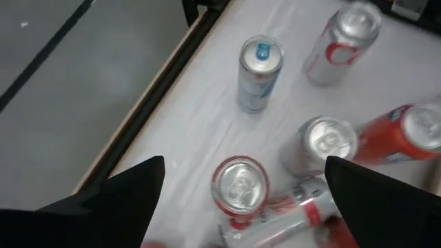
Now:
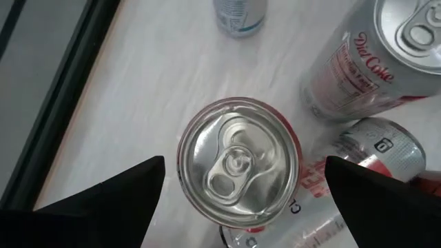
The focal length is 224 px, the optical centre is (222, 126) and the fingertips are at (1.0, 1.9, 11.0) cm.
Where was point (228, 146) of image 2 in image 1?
[238, 177]
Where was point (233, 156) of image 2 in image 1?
[240, 182]
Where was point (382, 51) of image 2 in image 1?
[309, 149]
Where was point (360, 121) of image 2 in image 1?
[309, 178]
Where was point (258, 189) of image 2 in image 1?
[248, 199]
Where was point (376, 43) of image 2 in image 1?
[307, 144]
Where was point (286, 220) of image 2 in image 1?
[257, 225]
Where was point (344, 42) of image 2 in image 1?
[298, 138]
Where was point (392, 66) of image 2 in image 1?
[313, 156]
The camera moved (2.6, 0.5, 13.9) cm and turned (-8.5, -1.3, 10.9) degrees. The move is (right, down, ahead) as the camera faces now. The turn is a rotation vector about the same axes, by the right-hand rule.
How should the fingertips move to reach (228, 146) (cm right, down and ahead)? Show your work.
Match in image 1: (238, 177)
Lens distortion: small
With the camera's turn undone = (238, 177) rotated by (8.5, 1.3, -10.9) degrees = (249, 139)
Parallax in x = 249 - 228 = 21 px
Pixels from centre = 249 - 222 = 27 px
Depth = (focal length * move right - pixels from centre * move ahead) / parallax = (224 * 2.6 - 27 * 13.9) / 21 = (582.4 - 375.3) / 21 = 207.1 / 21 = 9.9 cm
Right of the camera = (x - centre x) * depth / focal length = (228 - 222) * 9.9 / 224 = 0.3 cm
Down from the camera = (y - centre y) * depth / focal length = (146 - 126) * 9.9 / 224 = 0.9 cm
Offset = (right, down, depth) - fingertips = (0.3, 0.9, 9.9) - (1.0, 1.9, 11.0) = (-0.7, -1.0, -1.1) cm
Would closing now pinch that exact spot? maybe
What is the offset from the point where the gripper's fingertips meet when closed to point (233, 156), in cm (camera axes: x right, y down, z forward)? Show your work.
Match in image 1: (240, 182)
Lens distortion: small, but the parallax is too slight for a reliable depth
Depth by eye ≈ 10.0 cm
Right of the camera = (x - centre x) * depth / focal length = (233 - 222) * 10.0 / 224 = 0.5 cm
Down from the camera = (y - centre y) * depth / focal length = (156 - 126) * 10.0 / 224 = 1.3 cm
Offset = (right, down, depth) - fingertips = (0.5, 1.3, 10.0) - (1.0, 1.9, 11.0) = (-0.5, -0.6, -1.0) cm
Would closing now pinch that exact spot? yes
